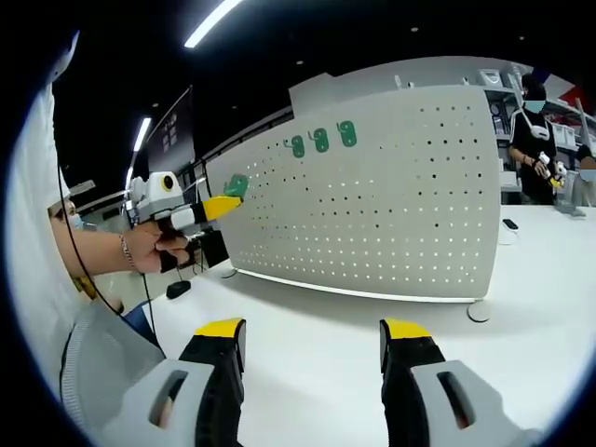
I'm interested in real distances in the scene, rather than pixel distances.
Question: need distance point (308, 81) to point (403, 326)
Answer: 3.345m

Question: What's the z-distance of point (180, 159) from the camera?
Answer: 0.680m

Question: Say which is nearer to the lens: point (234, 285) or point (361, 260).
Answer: point (361, 260)

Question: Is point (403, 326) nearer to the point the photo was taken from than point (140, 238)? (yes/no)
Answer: yes

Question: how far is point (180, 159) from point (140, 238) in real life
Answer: 0.637m

